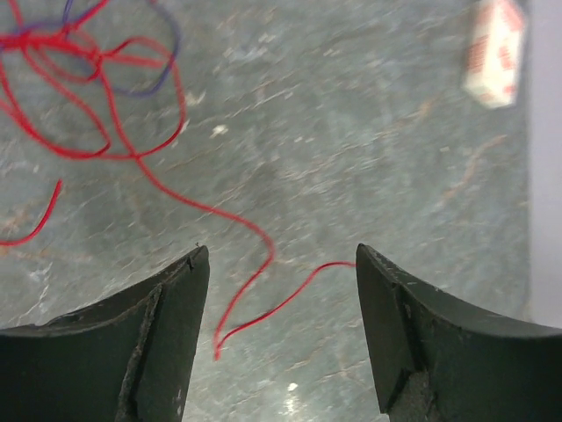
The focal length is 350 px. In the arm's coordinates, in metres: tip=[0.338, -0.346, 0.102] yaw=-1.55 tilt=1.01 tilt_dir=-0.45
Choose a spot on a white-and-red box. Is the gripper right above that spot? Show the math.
White-and-red box: pixel (494, 51)
Where the gripper would land: (202, 242)
Error right in the picture ≈ 0.324 m
Error up in the picture ≈ 0.192 m
Picture right, in the arm's axes = (cos(yaw), sin(yaw)) = (cos(-1.55), sin(-1.55)) = (0.021, -1.000)
Picture up, in the arm's axes = (-sin(yaw), cos(yaw)) = (1.000, 0.021)
Move = error right * picture right + error up * picture up = 0.324 * (0.021, -1.000) + 0.192 * (1.000, 0.021) = (0.199, -0.320) m
Target = tip + move = (0.338, -0.346) + (0.199, -0.320) = (0.537, -0.666) m
Distance to move = sqrt(0.199^2 + (-0.320)^2) = 0.377 m
Lined up (within 0.02 m)? 0.377 >= 0.02, so no
